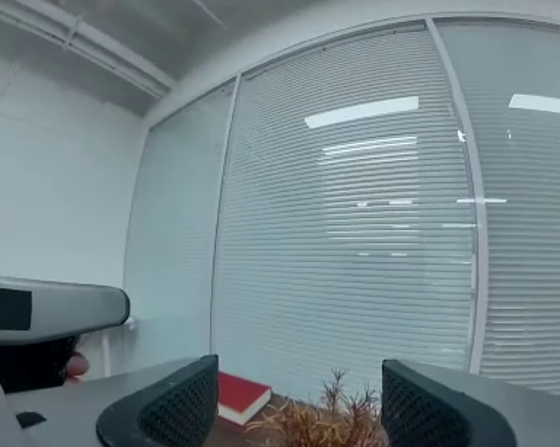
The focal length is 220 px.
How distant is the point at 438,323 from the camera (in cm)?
52.1

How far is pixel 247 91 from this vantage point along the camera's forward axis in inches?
47.62

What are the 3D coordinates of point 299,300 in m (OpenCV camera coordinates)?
(0.070, 0.283, 0.772)

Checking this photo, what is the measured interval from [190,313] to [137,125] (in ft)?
5.882

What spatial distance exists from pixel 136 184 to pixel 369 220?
179.7 centimetres

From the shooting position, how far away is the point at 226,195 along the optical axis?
3.552ft

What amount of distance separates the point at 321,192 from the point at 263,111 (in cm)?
59.0

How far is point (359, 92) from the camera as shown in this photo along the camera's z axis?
837 millimetres

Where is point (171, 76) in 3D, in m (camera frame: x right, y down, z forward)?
(-0.970, -1.320, 1.717)

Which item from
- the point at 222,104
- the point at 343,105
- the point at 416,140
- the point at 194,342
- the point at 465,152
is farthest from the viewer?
the point at 222,104

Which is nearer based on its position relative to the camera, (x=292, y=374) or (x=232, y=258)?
(x=292, y=374)

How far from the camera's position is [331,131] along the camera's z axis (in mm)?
862

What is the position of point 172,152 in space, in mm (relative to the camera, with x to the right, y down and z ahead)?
(-746, -507, 1460)

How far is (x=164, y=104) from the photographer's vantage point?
1739 mm

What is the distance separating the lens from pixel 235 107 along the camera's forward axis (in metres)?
1.214

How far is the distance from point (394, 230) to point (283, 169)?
519mm

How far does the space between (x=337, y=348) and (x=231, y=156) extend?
1013mm

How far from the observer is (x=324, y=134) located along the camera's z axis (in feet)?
2.871

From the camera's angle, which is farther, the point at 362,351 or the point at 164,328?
the point at 164,328

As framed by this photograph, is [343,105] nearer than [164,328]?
Yes

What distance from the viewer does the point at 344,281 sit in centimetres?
70.4

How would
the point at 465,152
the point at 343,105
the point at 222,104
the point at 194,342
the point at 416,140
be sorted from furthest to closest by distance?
the point at 222,104, the point at 194,342, the point at 343,105, the point at 416,140, the point at 465,152

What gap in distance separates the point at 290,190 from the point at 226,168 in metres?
0.421
